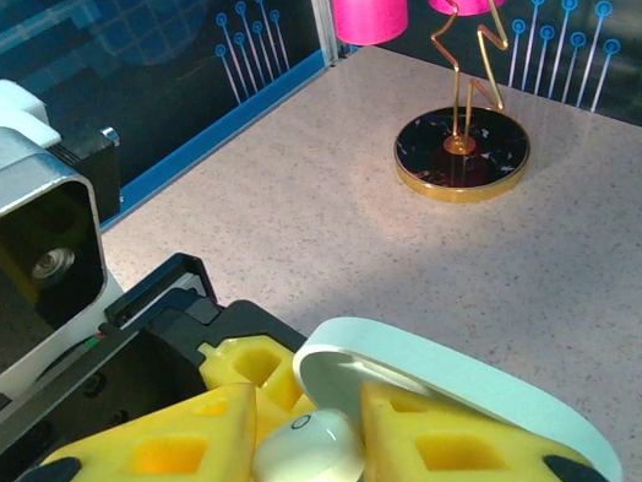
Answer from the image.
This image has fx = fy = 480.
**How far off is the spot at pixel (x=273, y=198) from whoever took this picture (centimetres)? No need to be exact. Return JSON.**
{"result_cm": 60}

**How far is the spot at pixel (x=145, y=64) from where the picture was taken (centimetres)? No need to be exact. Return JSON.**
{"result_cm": 63}

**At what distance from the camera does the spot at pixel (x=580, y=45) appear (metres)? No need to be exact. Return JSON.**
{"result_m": 0.56}

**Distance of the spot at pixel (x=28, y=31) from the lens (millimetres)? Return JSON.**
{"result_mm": 518}

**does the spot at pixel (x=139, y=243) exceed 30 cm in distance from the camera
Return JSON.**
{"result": true}

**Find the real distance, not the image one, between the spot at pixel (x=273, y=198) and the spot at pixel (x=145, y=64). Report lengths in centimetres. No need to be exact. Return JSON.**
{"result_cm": 26}

